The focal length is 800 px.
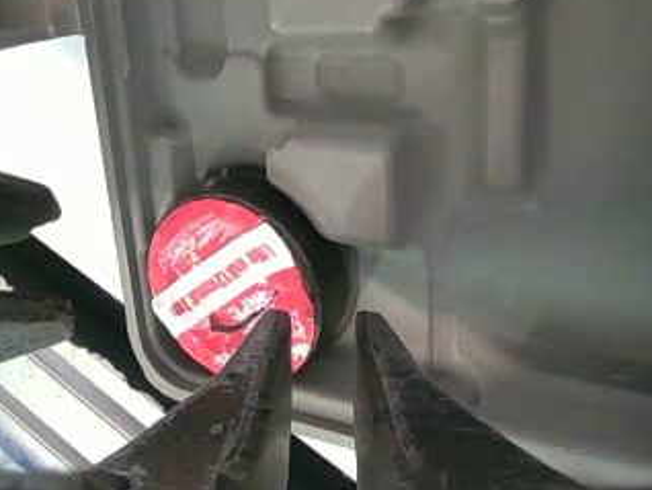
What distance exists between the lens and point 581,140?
0.454ft

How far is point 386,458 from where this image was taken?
3.24 inches

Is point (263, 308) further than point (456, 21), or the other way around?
point (263, 308)

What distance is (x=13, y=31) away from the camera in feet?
0.52

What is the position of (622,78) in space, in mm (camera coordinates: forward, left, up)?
(132, -49, 28)

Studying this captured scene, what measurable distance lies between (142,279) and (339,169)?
0.06 m

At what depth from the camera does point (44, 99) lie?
209mm

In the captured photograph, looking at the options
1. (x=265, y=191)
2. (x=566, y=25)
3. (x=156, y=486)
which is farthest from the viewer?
(x=265, y=191)

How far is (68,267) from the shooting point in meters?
0.23

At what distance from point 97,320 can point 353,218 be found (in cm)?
10.8

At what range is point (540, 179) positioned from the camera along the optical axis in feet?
0.47

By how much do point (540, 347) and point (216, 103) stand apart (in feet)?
0.27

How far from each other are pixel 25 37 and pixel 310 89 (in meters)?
0.06

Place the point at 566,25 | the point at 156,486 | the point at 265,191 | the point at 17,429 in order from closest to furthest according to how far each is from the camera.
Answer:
1. the point at 156,486
2. the point at 566,25
3. the point at 265,191
4. the point at 17,429

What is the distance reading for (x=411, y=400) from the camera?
99 millimetres

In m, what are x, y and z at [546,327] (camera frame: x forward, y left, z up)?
(0.153, -0.042, -0.016)

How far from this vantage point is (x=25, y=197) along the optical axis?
5.83 inches

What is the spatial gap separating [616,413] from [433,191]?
53 millimetres

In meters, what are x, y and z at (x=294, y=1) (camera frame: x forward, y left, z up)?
(0.144, 0.006, 0.044)

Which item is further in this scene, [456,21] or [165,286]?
[165,286]

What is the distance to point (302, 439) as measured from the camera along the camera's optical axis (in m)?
0.20

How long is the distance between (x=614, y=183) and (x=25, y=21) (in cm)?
11.7

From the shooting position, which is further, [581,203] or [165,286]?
[165,286]
